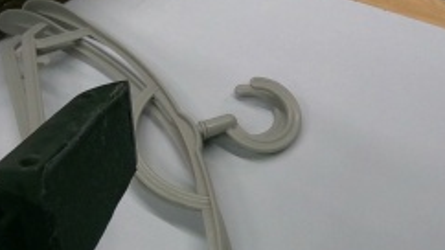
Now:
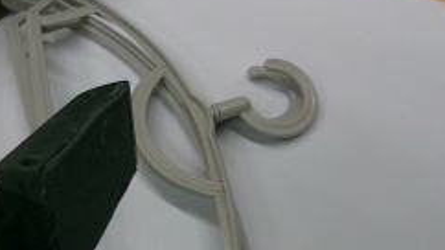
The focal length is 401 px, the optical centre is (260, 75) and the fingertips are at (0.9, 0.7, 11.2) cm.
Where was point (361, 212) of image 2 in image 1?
[345, 222]
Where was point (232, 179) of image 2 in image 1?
[218, 192]
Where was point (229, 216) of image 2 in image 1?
[215, 228]
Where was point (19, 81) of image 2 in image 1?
[14, 102]
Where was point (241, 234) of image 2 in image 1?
[227, 244]
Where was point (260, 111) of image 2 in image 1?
[245, 127]
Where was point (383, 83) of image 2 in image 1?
[365, 99]
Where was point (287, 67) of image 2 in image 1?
[272, 85]
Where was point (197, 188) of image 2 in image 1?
[185, 201]
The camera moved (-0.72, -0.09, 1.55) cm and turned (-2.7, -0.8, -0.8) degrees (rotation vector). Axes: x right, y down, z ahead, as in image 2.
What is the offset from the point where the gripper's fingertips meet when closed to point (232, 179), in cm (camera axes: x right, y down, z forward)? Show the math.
Same point in image 1: (218, 192)
Lens distortion: small
Without the rotation = (218, 192) rotated by (2.7, 0.8, 0.8) degrees = (223, 171)
Shift in x = 223 − 232 = -9 px, too small to triangulate
Depth by eye ≈ 26.2 cm
Right of the camera = (x − centre x) × depth / focal length = (232 − 260) × 26.2 / 401 = -1.8 cm
Down from the camera = (y − centre y) × depth / focal length = (179 − 75) × 26.2 / 401 = 6.8 cm
Offset = (right, down, depth) − fingertips = (-1.8, 6.8, 26.2) − (0.9, 0.7, 11.2) = (-2.7, 6.1, 15.0) cm
Between the fingers? no
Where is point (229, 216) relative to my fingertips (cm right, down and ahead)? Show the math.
Same point in image 1: (215, 228)
Lens distortion: small
Without the rotation = (215, 228) rotated by (2.7, 0.8, 0.8) degrees = (219, 206)
Shift in x = 219 − 229 = -10 px
Pixels from centre = 219 − 260 = -41 px
Depth = (focal length × move right − pixels from centre × move ahead) / shift = (401 × (-0.72) − (-41) × 1.55) / (-10) = (-288.72 − (-63.55)) / (-10) = -225.17 / (-10) = 22.5 cm
Right of the camera = (x − centre x) × depth / focal length = (229 − 260) × 22.5 / 401 = -1.7 cm
Down from the camera = (y − centre y) × depth / focal length = (216 − 75) × 22.5 / 401 = 7.9 cm
Offset = (right, down, depth) − fingertips = (-1.7, 7.9, 22.5) − (0.9, 0.7, 11.2) = (-2.6, 7.2, 11.3) cm
Between the fingers? no
